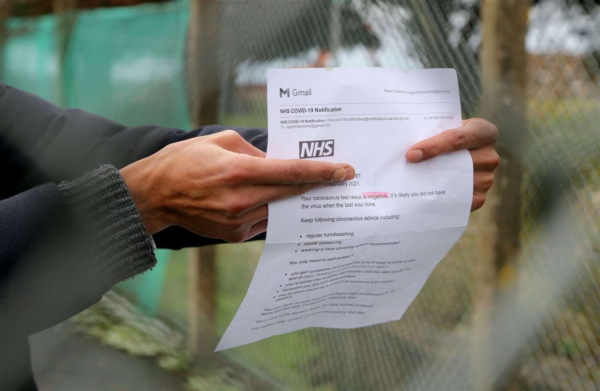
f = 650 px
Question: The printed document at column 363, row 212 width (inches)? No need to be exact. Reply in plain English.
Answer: From the image, the width of the printed document at column 363, row 212 is estimated at 8 in.

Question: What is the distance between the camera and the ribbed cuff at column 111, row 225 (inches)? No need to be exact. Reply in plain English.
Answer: The camera sees the ribbed cuff at column 111, row 225 at a depth of 24 in.

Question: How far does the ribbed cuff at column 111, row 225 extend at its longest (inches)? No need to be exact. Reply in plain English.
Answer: Physically, the ribbed cuff at column 111, row 225 is about 4 in in length.

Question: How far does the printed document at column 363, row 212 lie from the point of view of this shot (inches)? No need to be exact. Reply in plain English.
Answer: From the lens, the printed document at column 363, row 212 is about 24 in away.

